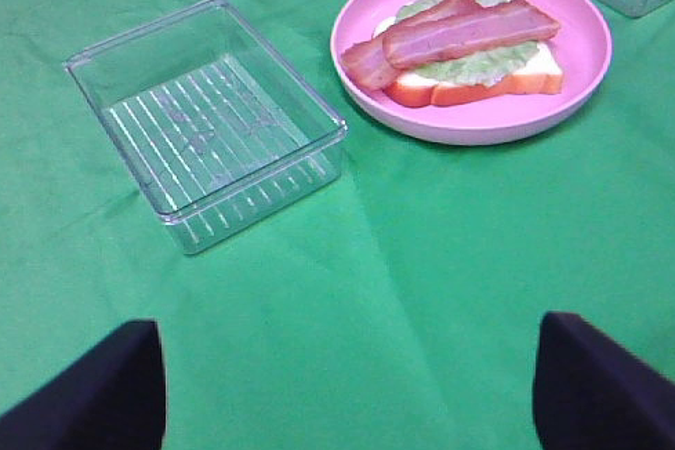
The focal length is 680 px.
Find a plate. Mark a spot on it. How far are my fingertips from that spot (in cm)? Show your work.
Where the fingertips would meet: at (346, 364), depth ~ 12.1 cm
Plate: at (497, 119), depth ~ 50.0 cm
Forward = object depth - fingertip depth = 50.0 - 12.1 = 37.9 cm
Right of the fingertips ~ 11.1 cm
Down from the fingertips ~ -8.0 cm
Straight-line distance = sqrt(forward**2 + right**2 + down**2) = sqrt(37.9**2 + 11.1**2 + (-8.0)**2) = 40.3 cm
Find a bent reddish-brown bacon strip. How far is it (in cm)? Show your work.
Location: (510, 22)
Edge pixels: (382, 51), (548, 15)
Span in the image = sqrt((548 - 382)**2 + (51 - 15)**2) = 170 px
True span ~ 13.4 cm
Distance from the camera = focal length * true span / span in the image = 680 * 13.4 / 170 = 53.6 cm
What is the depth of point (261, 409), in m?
0.37
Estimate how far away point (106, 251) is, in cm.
45.0
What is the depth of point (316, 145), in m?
0.44
